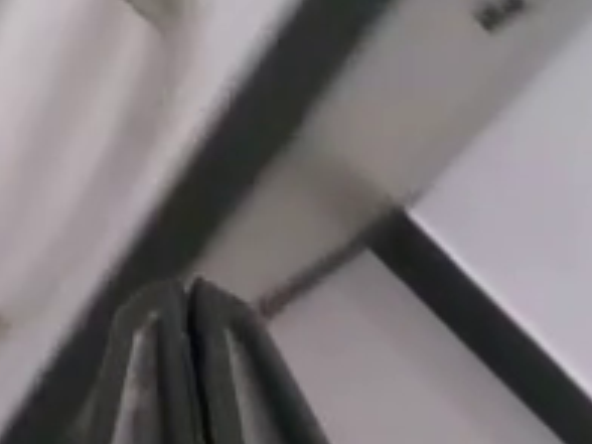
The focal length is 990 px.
Hey, which is nearer the camera, the surface at 400,379 or the surface at 463,13? -> the surface at 463,13
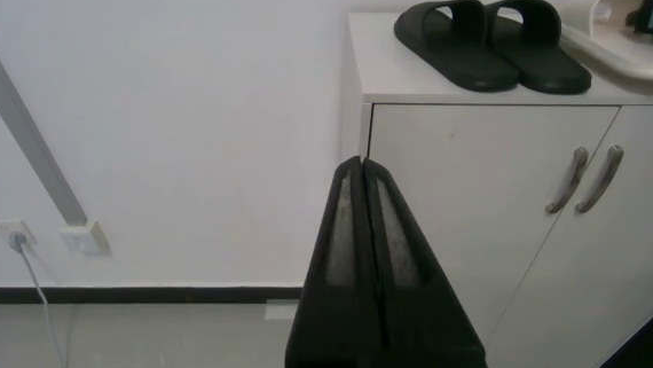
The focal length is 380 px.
Hey, which is nearer the camera, the surface at 76,36 or the surface at 603,151? -> the surface at 603,151
